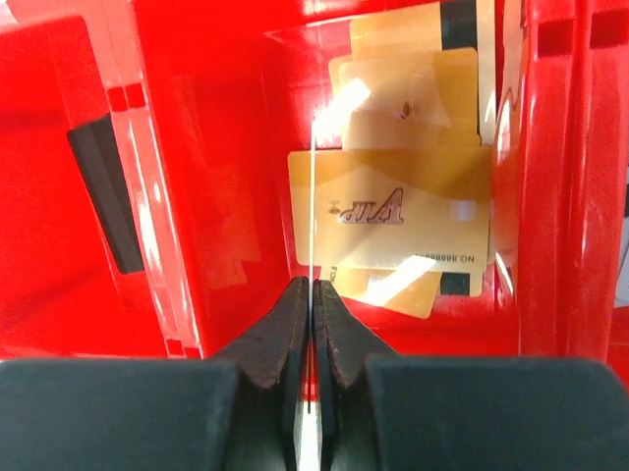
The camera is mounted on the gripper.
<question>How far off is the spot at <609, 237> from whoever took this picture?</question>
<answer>That's 9.7 cm.</answer>
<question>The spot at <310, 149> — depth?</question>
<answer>It's about 19.0 cm away.</answer>
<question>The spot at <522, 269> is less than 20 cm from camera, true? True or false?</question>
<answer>true</answer>
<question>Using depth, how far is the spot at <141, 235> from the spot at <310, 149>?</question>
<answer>Around 8.2 cm.</answer>
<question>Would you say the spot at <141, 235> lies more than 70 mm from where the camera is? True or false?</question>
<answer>true</answer>
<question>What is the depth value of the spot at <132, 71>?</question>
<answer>Looks like 12.5 cm.</answer>
